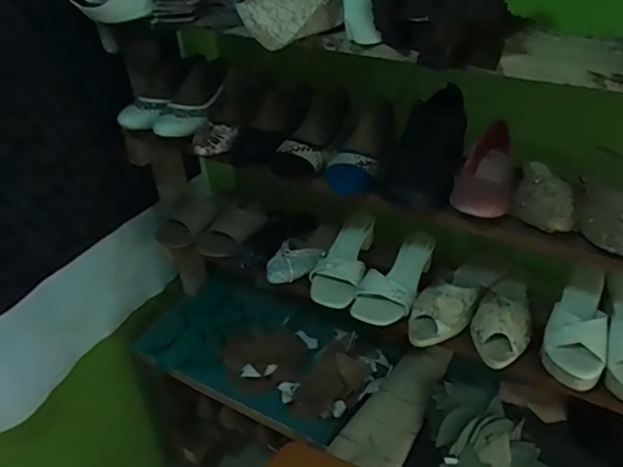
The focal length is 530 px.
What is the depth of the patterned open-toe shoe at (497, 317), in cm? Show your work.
Opposite edges: (500, 278), (500, 369)
Actual size parallel to the image plane ≈ 15.0 cm
Apparent size = 369 - 278 = 91 px
Distance = focal length · actual size / apparent size = 530 · 15.0 / 91 = 87.4 cm
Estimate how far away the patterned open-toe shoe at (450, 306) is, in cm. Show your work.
Opposite edges: (474, 266), (418, 347)
Actual size parallel to the image plane ≈ 16.9 cm
Apparent size = √((474 - 418)² + (347 - 266)²) = 98 px
Distance = focal length · actual size / apparent size = 530 · 16.9 / 98 = 91.4 cm
